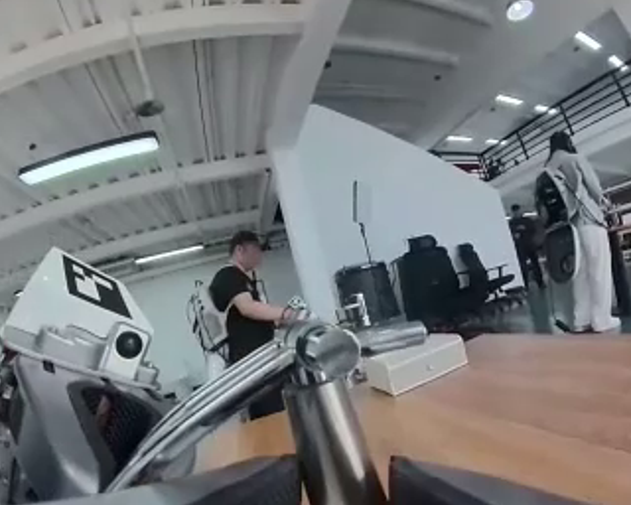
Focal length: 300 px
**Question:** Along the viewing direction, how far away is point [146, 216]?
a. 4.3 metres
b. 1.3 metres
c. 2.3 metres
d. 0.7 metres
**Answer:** a. 4.3 metres

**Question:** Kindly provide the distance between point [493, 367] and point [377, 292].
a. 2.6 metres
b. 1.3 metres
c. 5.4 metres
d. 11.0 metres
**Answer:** a. 2.6 metres

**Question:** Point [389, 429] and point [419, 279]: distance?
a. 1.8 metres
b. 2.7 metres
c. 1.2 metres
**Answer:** b. 2.7 metres

